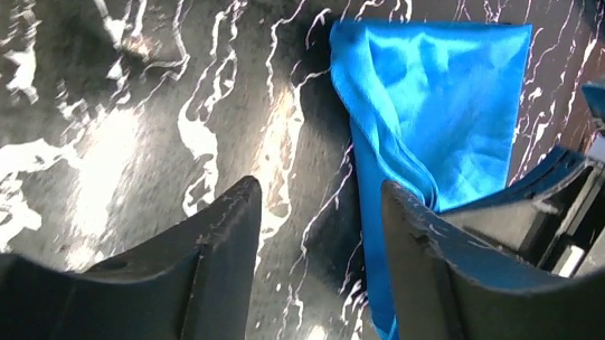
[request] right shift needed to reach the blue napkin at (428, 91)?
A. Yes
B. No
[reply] A. Yes
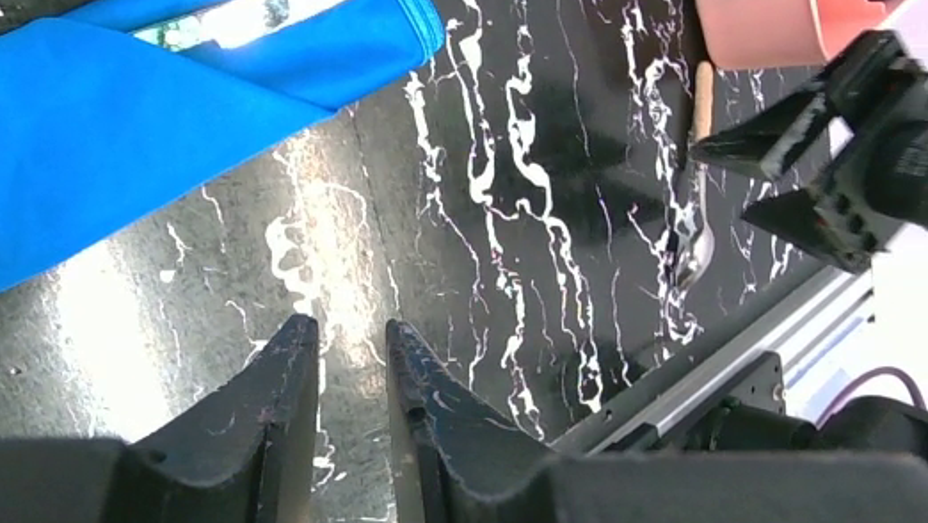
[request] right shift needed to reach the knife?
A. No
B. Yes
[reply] A. No
